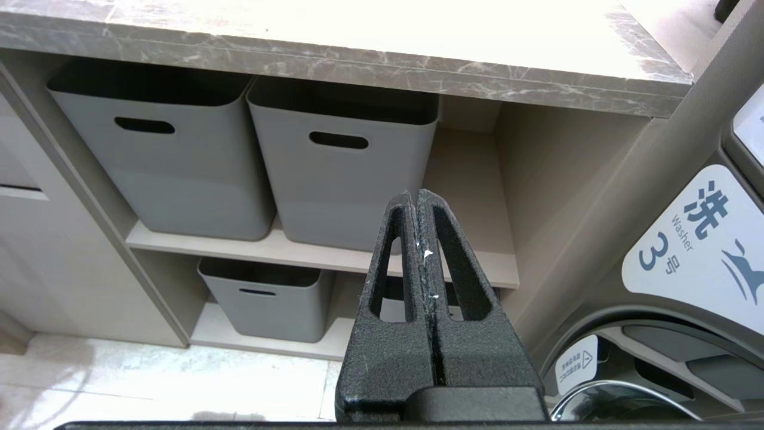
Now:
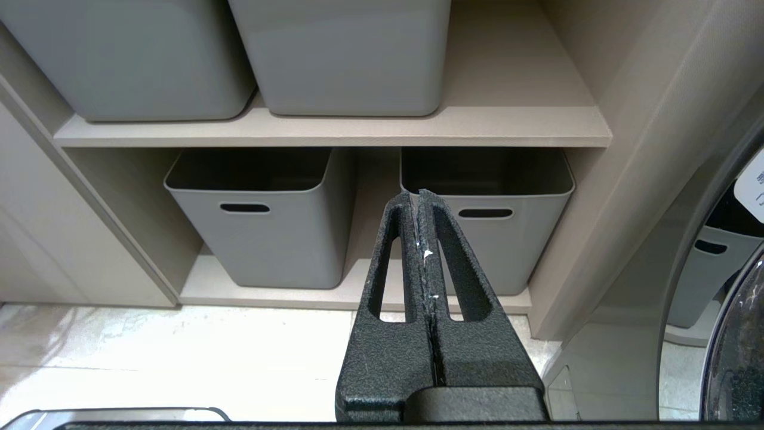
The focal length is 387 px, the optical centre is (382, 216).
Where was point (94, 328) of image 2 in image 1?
[115, 359]
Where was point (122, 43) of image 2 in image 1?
[192, 200]
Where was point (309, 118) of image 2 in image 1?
[314, 245]
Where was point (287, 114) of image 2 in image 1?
[299, 240]
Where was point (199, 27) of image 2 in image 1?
[248, 197]
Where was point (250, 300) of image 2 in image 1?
[247, 346]
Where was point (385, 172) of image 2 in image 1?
hidden
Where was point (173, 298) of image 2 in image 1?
[184, 340]
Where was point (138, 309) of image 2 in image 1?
[152, 346]
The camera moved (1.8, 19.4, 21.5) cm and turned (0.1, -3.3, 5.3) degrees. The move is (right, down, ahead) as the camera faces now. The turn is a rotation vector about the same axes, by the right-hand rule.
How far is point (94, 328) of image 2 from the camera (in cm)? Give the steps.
Same point in image 1: (115, 359)
Lens distortion: small
With the camera's turn undone = (115, 359) rotated by (-0.1, 3.3, -5.3) degrees = (160, 377)
Disparity in x = 160 − 94 = 66 px
Pixels from centre = 160 − 382 = -222 px
Depth = (focal length × move right − pixels from centre × move ahead) / disparity = (387 × 1.8 − (-222) × 21.5) / 66 = (696.6 − (-4773)) / 66 = 5469.6 / 66 = 82.9 cm
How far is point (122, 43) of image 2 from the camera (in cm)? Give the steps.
Same point in image 1: (192, 200)
Lens distortion: small
With the camera's turn undone = (192, 200) rotated by (-0.1, 3.3, -5.3) degrees = (218, 217)
Disparity in y = 217 − 43 = 174 px
Pixels from centre = 217 − 216 = 1 px
Depth = (focal length × move down − pixels from centre × move ahead) / disparity = (387 × 19.4 − 1 × 21.5) / 174 = (7507.8 − 21.5) / 174 = 7486.3 / 174 = 43.0 cm
